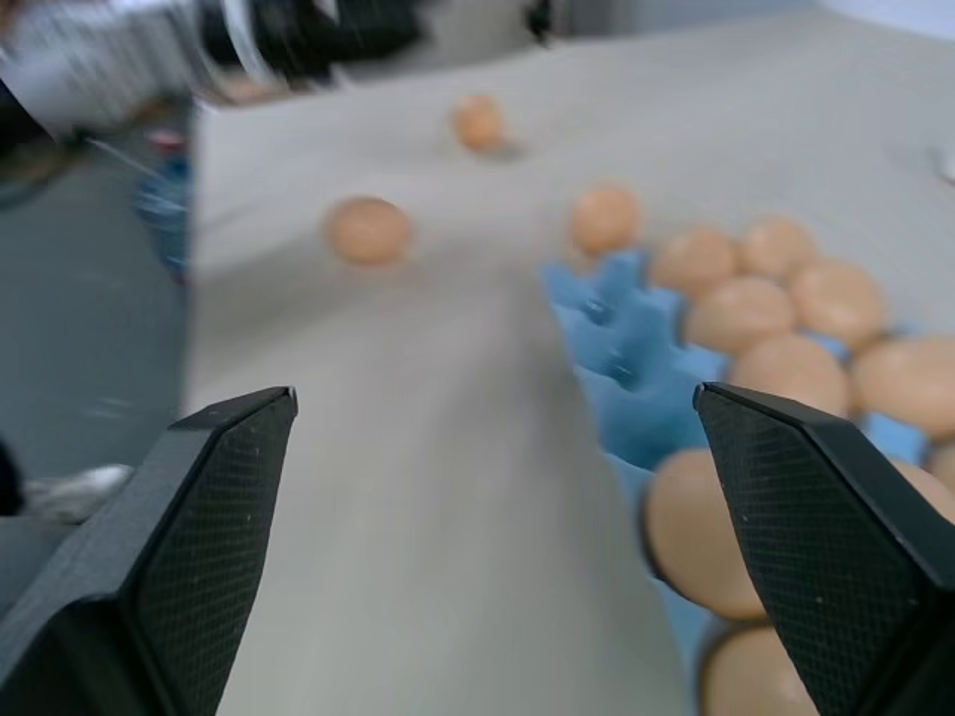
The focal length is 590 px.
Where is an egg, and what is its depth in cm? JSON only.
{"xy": [748, 309], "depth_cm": 24.9}
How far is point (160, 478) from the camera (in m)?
0.066
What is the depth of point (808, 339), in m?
0.226
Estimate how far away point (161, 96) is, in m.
0.315
